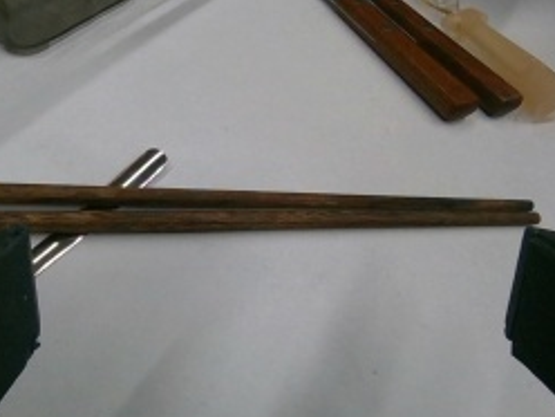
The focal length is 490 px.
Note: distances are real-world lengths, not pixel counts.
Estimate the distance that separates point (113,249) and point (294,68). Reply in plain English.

Looks like 0.128 m.

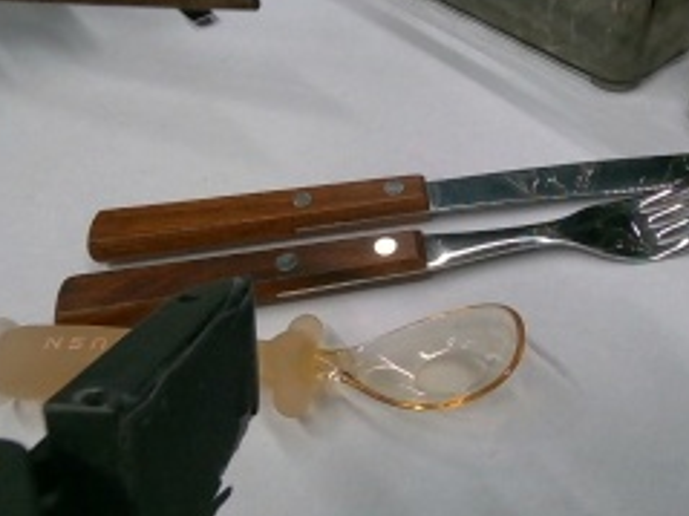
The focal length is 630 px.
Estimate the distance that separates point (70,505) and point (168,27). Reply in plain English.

Looks like 0.260 m.

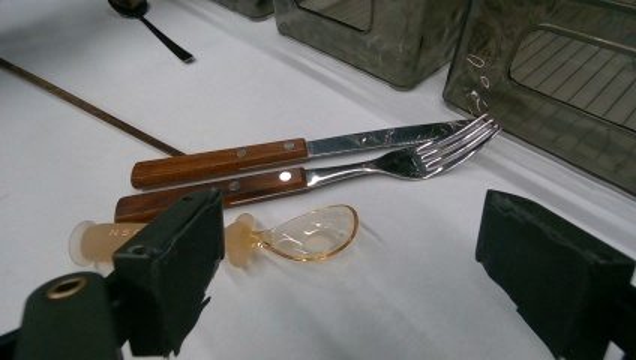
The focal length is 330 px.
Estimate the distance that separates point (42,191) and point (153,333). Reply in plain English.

Looks like 0.180 m.

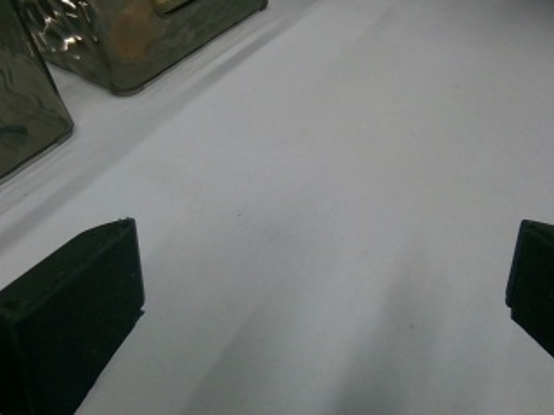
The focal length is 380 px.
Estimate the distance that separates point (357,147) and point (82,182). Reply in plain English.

Looks like 0.133 m.

